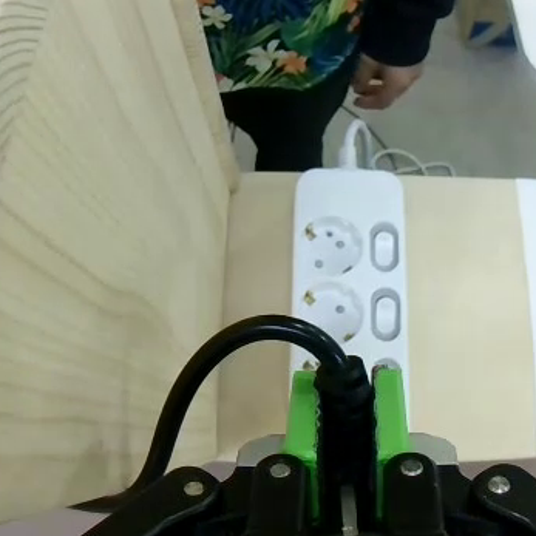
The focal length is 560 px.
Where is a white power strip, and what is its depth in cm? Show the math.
Location: (351, 240)
Opposite edges: (292, 290), (404, 288)
Span in the image = √((404 - 292)² + (290 - 288)²) = 112 px
Physical span ≈ 6.8 cm
Distance = focal length × physical span / span in the image = 560 × 6.8 / 112 = 34.0 cm
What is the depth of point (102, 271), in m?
0.15
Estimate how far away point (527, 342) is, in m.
0.37
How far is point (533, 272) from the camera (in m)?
0.39
